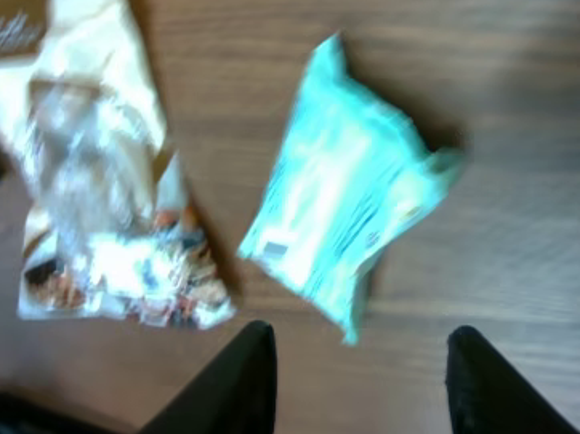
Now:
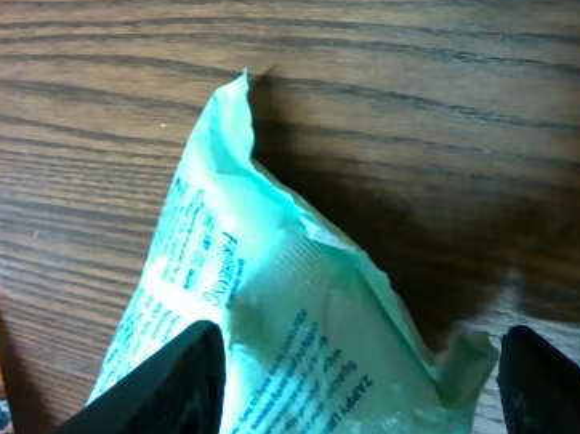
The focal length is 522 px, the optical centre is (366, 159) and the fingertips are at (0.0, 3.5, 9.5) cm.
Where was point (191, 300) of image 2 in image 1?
[313, 153]
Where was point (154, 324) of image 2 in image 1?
[294, 168]
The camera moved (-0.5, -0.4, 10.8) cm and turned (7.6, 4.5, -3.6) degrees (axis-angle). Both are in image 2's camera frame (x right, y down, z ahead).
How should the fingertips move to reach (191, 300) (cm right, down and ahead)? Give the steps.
Same point in image 1: (313, 153)
Lens distortion: small
Without the rotation = (313, 153) rotated by (-7.6, -4.5, 3.6) degrees = (269, 218)
Parallax in y = 218 - 300 = -82 px
Pixels from centre = 218 - 159 = 59 px
Depth = (focal length * move down - pixels from centre * move ahead) / parallax = (522 * (-0.4) - 59 * 10.8) / (-82) = (-208.8 - 637.2) / (-82) = -846 / (-82) = 10.3 cm
Right of the camera = (x - centre x) * depth / focal length = (191 - 366) * 10.3 / 522 = -3.5 cm
Down from the camera = (y - centre y) * depth / focal length = (300 - 159) * 10.3 / 522 = 2.8 cm
From the fingertips = (right, down, depth) - fingertips = (-3.5, 2.8, 10.3) - (0.0, 3.5, 9.5) = (-3.5, -0.7, 0.8) cm
Would the fingertips close on that exact spot? maybe
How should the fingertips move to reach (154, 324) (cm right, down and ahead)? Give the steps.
Same point in image 1: (294, 168)
Lens distortion: small
Without the rotation = (294, 168) rotated by (-7.6, -4.5, 3.6) degrees = (248, 232)
Parallax in x = 248 - 154 = 94 px
Pixels from centre = 248 - 366 = -118 px
Depth = (focal length * move right - pixels from centre * move ahead) / parallax = (522 * (-0.5) - (-118) * 10.8) / 94 = (-261 - (-1274.4)) / 94 = 1013.4 / 94 = 10.8 cm
Right of the camera = (x - centre x) * depth / focal length = (154 - 366) * 10.8 / 522 = -4.4 cm
Down from the camera = (y - centre y) * depth / focal length = (324 - 159) * 10.8 / 522 = 3.4 cm
From the fingertips = (right, down, depth) - fingertips = (-4.4, 3.4, 10.8) - (0.0, 3.5, 9.5) = (-4.4, -0.1, 1.3) cm
Would the fingertips close on that exact spot? maybe
